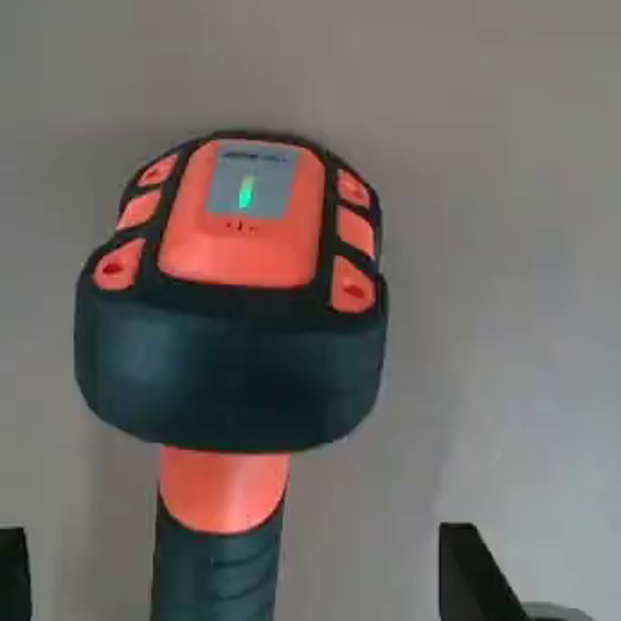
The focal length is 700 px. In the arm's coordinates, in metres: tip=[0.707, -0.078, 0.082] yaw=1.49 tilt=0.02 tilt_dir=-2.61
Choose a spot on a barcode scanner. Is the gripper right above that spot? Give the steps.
Barcode scanner: pixel (242, 305)
Going straight down, the gripper lands at: (239, 531)
Offset right in the image ≈ 0.003 m
Offset up in the image ≈ 0.053 m
Image right, in the arm's axes = (cos(yaw), sin(yaw)) = (cos(1.49), sin(1.49)) = (0.081, 0.997)
Image up, in the arm's axes = (-sin(yaw), cos(yaw)) = (-0.997, 0.081)
Move = offset right × image right + offset up × image up = 0.003 × (0.081, 0.997) + 0.053 × (-0.997, 0.081) = (-0.053, 0.007) m
New position = tip + move = (0.707, -0.078) + (-0.053, 0.007) = (0.654, -0.071) m
Length of the move = √((-0.053)² + 0.007²) = 0.053 m
Lined up (within 0.02 m)? 0.053 ≥ 0.02, so no
